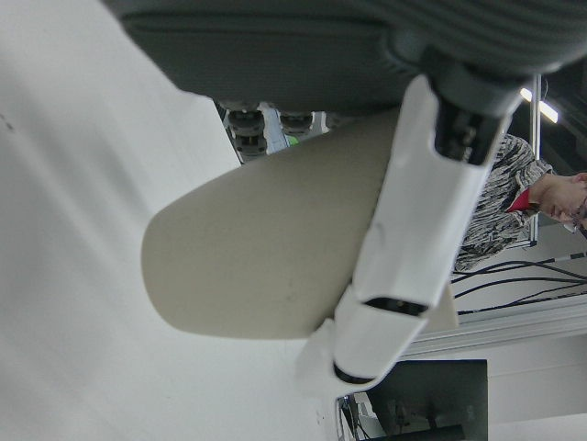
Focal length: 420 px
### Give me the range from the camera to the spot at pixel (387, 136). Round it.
Approximately 11 cm.

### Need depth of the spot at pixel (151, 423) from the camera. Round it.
Looks like 27 cm.

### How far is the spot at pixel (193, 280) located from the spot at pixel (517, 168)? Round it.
They're about 154 cm apart.

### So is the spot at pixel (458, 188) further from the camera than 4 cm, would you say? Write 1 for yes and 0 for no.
1

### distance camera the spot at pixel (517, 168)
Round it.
Somewhere near 144 cm.

